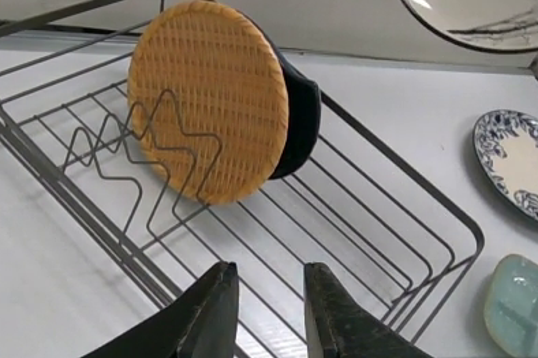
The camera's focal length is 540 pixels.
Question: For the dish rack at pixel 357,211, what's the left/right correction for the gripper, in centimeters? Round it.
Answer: Right by 8 cm

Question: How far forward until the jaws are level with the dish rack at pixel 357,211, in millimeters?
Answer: Approx. 288 mm

